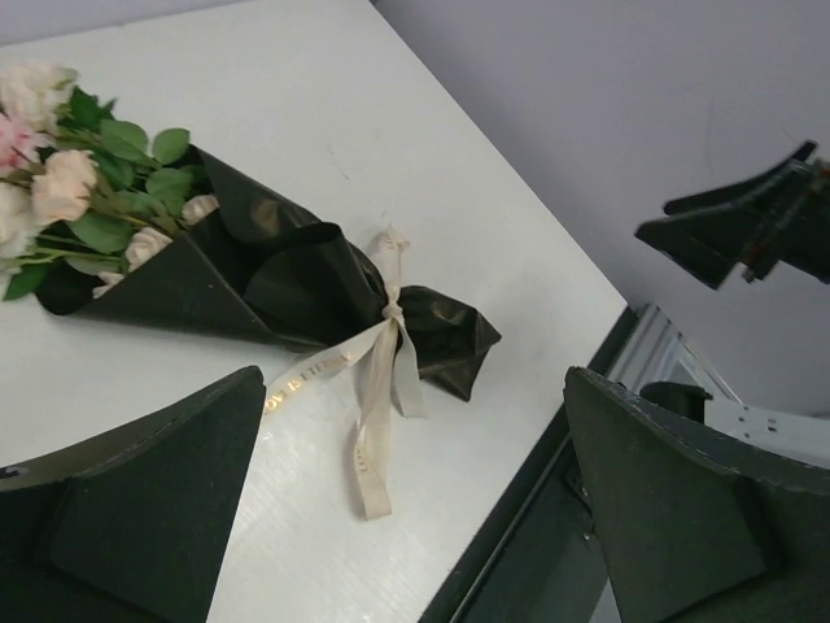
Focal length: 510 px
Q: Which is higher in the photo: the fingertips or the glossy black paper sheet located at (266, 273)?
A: the glossy black paper sheet located at (266, 273)
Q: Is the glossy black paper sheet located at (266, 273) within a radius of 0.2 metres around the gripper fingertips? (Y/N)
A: N
